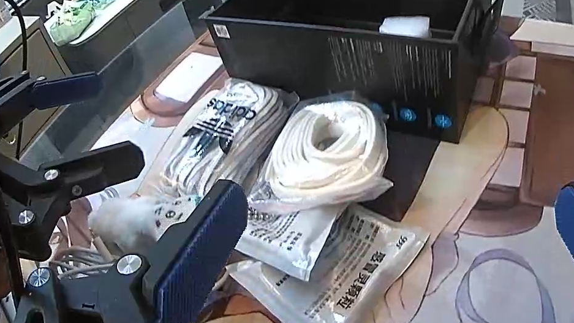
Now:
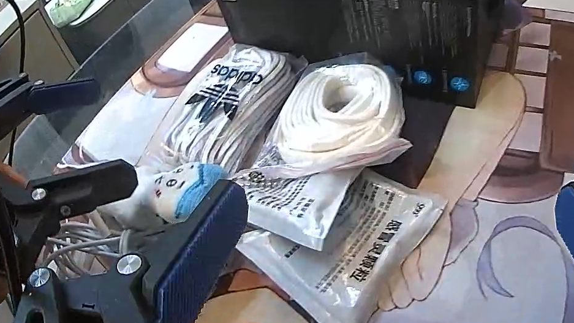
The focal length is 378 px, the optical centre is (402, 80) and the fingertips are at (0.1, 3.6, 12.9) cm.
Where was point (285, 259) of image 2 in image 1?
[275, 287]
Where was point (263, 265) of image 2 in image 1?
[255, 291]
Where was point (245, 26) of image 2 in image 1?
[239, 61]
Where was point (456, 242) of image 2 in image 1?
[437, 273]
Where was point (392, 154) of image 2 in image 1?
[376, 191]
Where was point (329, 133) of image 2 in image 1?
[317, 171]
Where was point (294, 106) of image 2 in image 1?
[285, 143]
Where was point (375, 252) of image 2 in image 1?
[360, 282]
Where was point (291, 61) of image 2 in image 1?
[283, 97]
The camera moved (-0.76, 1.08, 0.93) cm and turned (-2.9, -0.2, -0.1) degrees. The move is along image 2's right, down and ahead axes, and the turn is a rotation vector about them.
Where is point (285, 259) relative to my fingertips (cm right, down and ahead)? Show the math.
Same point in image 1: (275, 287)
Lens distortion: too large to triangulate
Depth: about 14.1 cm
Right of the camera: about -5.0 cm
Down from the camera: about 7.6 cm
From the fingertips = (right, down, depth) - fingertips = (-5.0, 7.6, 14.1) - (0.1, 3.6, 12.9) = (-5.1, 4.0, 1.2) cm
Would the fingertips close on that exact spot? no
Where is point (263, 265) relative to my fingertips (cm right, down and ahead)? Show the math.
Same point in image 1: (255, 291)
Lens distortion: too large to triangulate
Depth: about 13.8 cm
Right of the camera: about -5.9 cm
Down from the camera: about 7.8 cm
From the fingertips = (right, down, depth) - fingertips = (-5.9, 7.8, 13.8) - (0.1, 3.6, 12.9) = (-6.0, 4.2, 0.9) cm
Would the fingertips close on that exact spot? no
